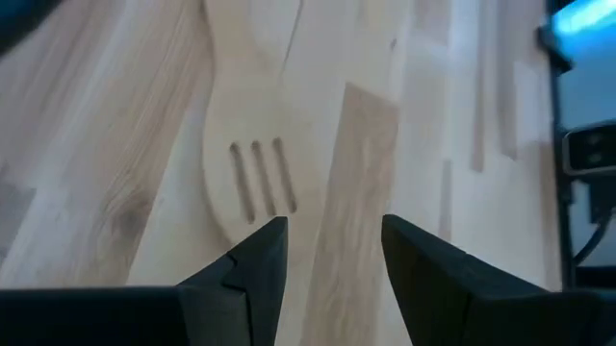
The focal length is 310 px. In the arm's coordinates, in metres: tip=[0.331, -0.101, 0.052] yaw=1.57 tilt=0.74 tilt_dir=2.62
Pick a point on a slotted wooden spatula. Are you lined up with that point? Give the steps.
Slotted wooden spatula: pixel (252, 163)
Going straight down, the gripper lands at: (279, 241)
Error right in the image: about -0.018 m
Error up in the image: about 0.041 m
Image right, in the arm's axes = (cos(yaw), sin(yaw)) = (cos(1.57), sin(1.57)) = (0.001, 1.000)
Image up, in the arm's axes = (-sin(yaw), cos(yaw)) = (-1.000, 0.001)
Move = error right * image right + error up * image up = -0.018 * (0.001, 1.000) + 0.041 * (-1.000, 0.001) = (-0.041, -0.018) m
Goal = tip + move = (0.331, -0.101) + (-0.041, -0.018) = (0.290, -0.119) m
Distance to move = sqrt((-0.041)^2 + (-0.018)^2) = 0.045 m
Lined up (within 0.02 m)? 0.045 >= 0.02, so no
